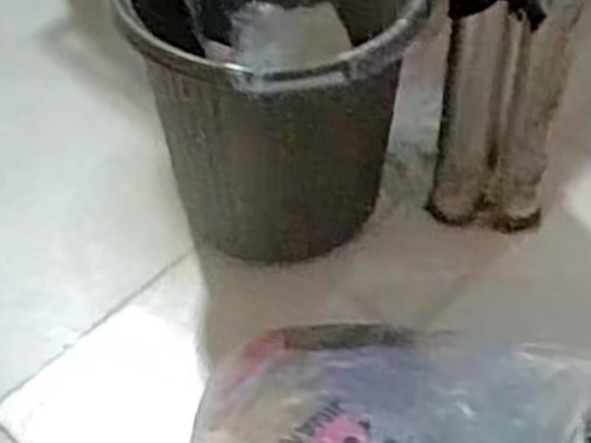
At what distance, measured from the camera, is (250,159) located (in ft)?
2.733

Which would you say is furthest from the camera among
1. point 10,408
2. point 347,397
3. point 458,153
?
point 458,153

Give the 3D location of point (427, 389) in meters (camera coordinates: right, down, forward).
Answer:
(0.090, 0.114, 0.695)

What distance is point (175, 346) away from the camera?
0.887 meters

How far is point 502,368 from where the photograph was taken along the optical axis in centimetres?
71.8

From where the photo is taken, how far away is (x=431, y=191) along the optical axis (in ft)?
3.175

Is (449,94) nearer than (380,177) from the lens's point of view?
Yes

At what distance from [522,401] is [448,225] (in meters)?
0.303

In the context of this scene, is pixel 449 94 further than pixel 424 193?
No

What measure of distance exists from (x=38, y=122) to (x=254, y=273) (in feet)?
0.982

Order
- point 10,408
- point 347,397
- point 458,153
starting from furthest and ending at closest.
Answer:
point 458,153
point 10,408
point 347,397

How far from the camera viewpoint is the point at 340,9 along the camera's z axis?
2.963 ft

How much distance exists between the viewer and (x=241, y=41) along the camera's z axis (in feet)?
2.857

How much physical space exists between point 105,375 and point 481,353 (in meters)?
0.311

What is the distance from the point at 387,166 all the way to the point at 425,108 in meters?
0.065

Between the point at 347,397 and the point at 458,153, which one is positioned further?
the point at 458,153

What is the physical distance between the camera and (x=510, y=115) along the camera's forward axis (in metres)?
0.867

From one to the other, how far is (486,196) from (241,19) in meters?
0.275

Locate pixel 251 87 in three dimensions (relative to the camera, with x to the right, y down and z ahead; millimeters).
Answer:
(-31, -96, 727)

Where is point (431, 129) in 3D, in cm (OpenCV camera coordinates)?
(12.9, -8.7, 95.8)

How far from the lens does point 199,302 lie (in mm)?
905

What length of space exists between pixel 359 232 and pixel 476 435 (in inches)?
12.29

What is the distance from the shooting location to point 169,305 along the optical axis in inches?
35.45
